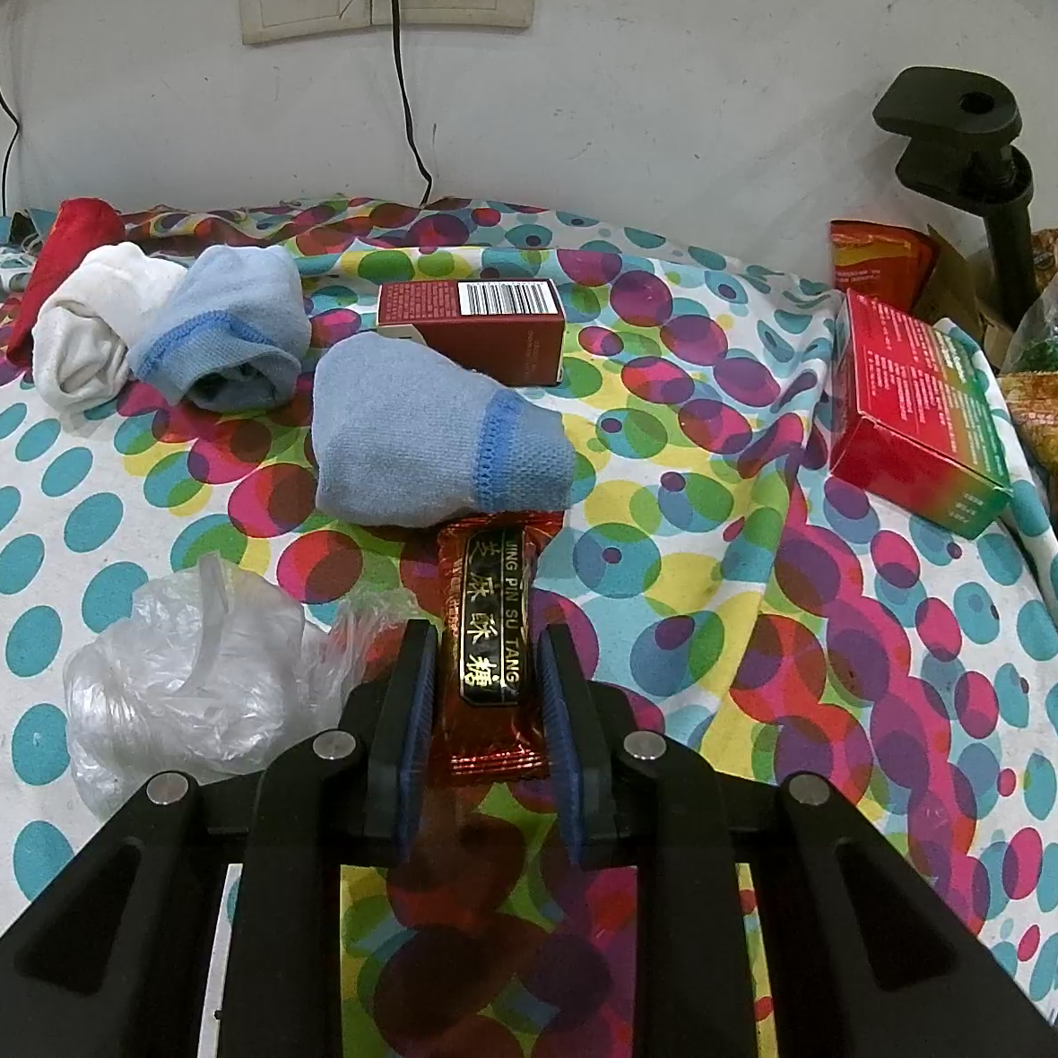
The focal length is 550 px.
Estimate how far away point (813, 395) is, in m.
0.169
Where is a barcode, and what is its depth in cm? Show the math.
Position in the image: (478, 295)
Endpoints: (459, 298), (553, 298)
Size in the image = 553 - 459 = 94 px
Real size ≈ 3.2 cm
Distance = focal length · real size / size in the image = 550 · 3.2 / 94 = 18.7 cm
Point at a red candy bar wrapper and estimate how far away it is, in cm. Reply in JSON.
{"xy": [488, 704], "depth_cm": 10.7}
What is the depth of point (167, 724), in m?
0.084
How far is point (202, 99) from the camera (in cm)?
25.0
